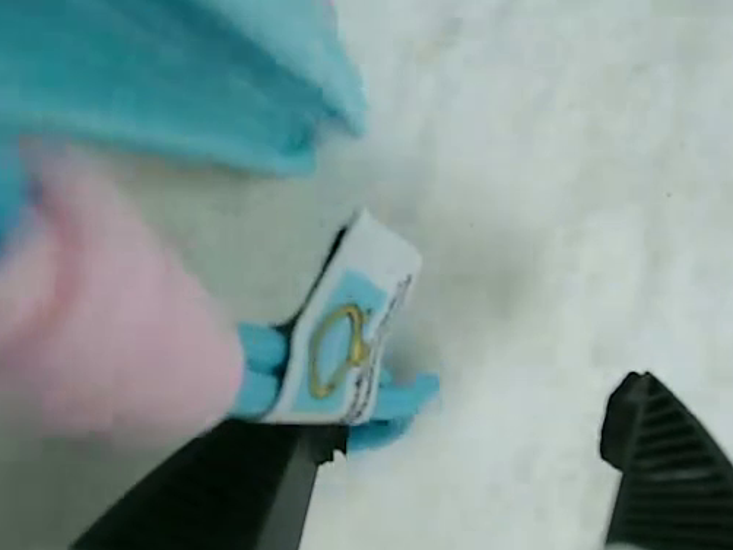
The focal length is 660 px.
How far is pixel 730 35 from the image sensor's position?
8.39 inches

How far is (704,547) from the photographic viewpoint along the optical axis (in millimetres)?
83

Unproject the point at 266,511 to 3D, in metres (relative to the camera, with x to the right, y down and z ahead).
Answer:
(-0.014, 0.033, 0.093)

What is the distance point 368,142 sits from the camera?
191 millimetres

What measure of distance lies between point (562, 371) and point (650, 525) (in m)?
0.102

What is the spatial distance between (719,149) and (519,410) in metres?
0.104

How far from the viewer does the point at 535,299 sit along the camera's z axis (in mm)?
190

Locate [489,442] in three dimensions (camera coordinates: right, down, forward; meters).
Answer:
(0.034, 0.046, 0.180)

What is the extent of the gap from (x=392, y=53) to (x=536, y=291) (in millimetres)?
83

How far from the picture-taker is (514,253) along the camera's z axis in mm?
191

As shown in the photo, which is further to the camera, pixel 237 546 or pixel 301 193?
pixel 301 193

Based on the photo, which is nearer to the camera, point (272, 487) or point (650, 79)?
point (272, 487)

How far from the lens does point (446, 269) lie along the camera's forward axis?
0.188 meters

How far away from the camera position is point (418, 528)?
17.4 cm

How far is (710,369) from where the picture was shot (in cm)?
19.2

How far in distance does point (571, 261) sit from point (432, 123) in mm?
58

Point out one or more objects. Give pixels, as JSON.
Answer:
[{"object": "pouch", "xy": [149, 40]}, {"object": "small printed tag", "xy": [340, 334]}]
